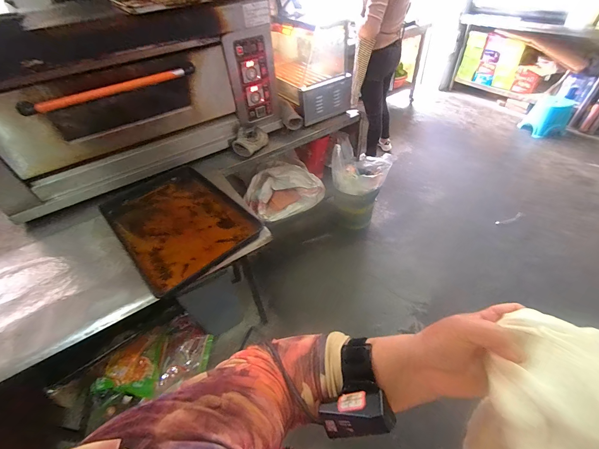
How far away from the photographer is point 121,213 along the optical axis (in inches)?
44.25

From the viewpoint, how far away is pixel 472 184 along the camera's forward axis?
2.19 meters

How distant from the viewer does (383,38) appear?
176.9 centimetres

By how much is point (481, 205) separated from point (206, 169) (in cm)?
190.9

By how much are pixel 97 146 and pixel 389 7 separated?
68.43 inches

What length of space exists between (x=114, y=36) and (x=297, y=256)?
148.6cm

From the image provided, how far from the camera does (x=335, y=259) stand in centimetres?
197.9

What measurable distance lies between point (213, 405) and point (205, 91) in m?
1.40

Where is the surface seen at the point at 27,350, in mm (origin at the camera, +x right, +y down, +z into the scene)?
(-752, 350, 761)

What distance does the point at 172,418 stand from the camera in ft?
0.67

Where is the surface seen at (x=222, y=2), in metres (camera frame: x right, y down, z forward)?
(-0.316, -0.907, 1.122)

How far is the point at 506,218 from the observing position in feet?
6.21

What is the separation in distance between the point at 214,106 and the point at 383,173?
3.339 ft

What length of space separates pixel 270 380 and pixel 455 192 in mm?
2280

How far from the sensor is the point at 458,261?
179.0 centimetres

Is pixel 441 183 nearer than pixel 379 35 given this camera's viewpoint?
No

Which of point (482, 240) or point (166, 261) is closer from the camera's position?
point (166, 261)

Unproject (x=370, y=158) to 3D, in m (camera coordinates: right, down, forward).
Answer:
(0.485, -0.448, 1.875)

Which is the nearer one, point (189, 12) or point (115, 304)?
point (115, 304)

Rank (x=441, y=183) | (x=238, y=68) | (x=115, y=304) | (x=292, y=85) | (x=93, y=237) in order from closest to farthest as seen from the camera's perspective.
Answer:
1. (x=115, y=304)
2. (x=93, y=237)
3. (x=238, y=68)
4. (x=292, y=85)
5. (x=441, y=183)

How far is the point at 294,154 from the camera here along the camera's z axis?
76.11 inches

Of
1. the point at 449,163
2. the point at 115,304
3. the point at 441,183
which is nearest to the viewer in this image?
the point at 115,304

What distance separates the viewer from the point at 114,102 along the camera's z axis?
113.7 centimetres
